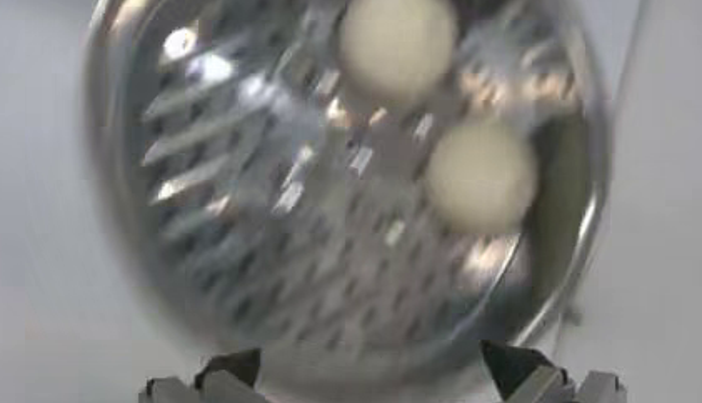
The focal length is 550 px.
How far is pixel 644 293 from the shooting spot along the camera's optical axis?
1.762 feet

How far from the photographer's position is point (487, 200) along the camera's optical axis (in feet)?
1.181

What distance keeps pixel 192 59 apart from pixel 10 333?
26.1cm

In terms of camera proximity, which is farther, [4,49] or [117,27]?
[4,49]

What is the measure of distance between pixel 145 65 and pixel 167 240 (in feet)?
0.335

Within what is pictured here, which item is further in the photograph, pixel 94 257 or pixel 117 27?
pixel 94 257

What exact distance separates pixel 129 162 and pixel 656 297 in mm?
497

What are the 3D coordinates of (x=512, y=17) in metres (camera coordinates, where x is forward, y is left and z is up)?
(0.367, -0.106, 0.121)

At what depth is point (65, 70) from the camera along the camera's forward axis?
45.1 centimetres

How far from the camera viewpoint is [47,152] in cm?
43.8

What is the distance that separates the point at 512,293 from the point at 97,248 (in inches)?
12.67

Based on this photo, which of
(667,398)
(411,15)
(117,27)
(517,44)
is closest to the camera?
(117,27)

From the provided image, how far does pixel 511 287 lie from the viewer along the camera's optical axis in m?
0.368

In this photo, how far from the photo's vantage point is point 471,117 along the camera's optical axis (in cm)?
39.2

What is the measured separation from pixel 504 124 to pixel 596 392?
0.244 meters

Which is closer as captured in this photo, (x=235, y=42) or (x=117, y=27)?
(x=117, y=27)

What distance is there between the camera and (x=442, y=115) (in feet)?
1.269

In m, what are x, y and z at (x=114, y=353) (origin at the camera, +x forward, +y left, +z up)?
(0.433, 0.190, -0.122)

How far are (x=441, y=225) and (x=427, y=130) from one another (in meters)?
0.066

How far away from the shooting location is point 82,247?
436 mm

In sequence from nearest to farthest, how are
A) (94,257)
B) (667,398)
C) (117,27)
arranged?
(117,27), (94,257), (667,398)

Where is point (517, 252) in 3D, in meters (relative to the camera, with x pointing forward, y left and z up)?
(0.374, -0.114, -0.035)

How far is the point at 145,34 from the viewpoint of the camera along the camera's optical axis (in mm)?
318
